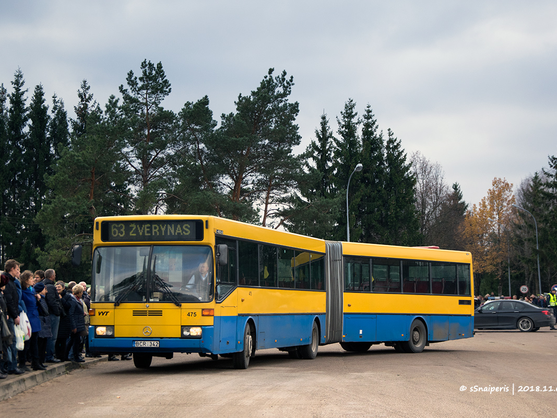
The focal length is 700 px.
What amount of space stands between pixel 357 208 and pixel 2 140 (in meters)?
36.0

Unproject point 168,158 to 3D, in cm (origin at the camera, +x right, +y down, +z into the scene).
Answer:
(-690, -319, 4367)

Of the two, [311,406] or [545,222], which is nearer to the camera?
[311,406]

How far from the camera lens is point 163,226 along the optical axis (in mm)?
13199

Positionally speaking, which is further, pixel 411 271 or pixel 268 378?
pixel 411 271

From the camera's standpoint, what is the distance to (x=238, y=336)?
13.8m

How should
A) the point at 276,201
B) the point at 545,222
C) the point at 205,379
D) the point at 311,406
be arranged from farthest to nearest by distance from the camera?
the point at 545,222 → the point at 276,201 → the point at 205,379 → the point at 311,406

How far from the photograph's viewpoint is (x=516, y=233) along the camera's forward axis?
226ft

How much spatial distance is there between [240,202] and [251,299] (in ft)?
82.6

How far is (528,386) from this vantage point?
38.4ft

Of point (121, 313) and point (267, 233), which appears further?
point (267, 233)

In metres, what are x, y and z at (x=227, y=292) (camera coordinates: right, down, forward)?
(-0.97, 1.60, 13.42)

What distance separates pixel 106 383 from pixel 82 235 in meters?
30.8

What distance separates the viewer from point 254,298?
1469 centimetres

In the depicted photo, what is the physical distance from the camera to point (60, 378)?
12852 millimetres

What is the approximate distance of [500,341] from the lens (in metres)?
25.3

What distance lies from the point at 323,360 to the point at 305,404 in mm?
8088

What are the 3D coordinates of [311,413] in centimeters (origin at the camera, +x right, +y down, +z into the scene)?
(40, 249, 850)

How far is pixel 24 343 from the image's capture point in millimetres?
12164

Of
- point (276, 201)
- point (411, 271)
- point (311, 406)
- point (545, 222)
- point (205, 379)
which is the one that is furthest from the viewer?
point (545, 222)

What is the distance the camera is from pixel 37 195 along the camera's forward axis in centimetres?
6977

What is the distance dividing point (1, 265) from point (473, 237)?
46.9 meters

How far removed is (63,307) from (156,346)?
8.97 feet
